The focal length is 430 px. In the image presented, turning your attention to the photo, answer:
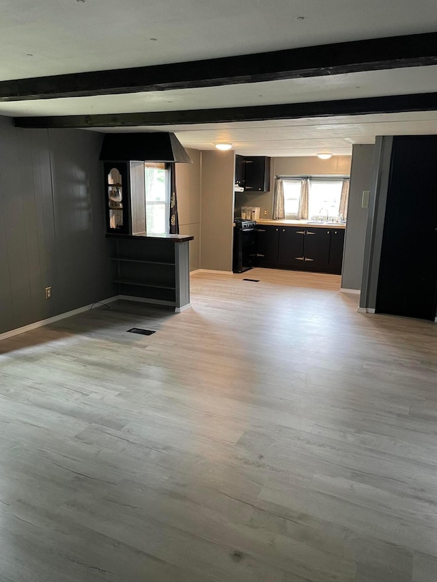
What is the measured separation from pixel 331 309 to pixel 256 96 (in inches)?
139

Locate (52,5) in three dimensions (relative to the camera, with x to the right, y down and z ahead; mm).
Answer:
(-664, -1144, 1707)

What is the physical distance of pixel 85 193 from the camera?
5484mm

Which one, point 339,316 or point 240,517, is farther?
point 339,316

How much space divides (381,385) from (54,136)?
4364mm

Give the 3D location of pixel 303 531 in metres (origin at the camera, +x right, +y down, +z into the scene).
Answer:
(0.41, 1.15, 2.03)

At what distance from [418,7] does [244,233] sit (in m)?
6.73

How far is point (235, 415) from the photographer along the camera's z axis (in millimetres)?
3072

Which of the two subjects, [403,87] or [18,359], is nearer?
[403,87]

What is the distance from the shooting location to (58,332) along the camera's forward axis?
15.8 ft

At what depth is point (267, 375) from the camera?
3.77m

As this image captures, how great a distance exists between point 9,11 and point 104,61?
2.38ft

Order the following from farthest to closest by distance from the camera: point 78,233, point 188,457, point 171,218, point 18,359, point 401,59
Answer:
point 171,218 → point 78,233 → point 18,359 → point 188,457 → point 401,59

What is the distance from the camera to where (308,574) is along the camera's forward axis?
180 centimetres

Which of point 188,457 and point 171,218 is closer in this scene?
point 188,457

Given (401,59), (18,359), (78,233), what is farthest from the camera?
(78,233)

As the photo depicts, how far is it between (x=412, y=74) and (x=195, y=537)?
2805 mm

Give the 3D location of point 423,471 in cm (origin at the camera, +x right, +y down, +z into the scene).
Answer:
(120, 106, 250)

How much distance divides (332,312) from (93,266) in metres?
3.31

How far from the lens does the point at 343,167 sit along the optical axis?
8.40 meters

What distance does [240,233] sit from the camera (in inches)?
323

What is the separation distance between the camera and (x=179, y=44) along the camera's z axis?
2094 millimetres

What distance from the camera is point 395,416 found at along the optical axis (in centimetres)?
312
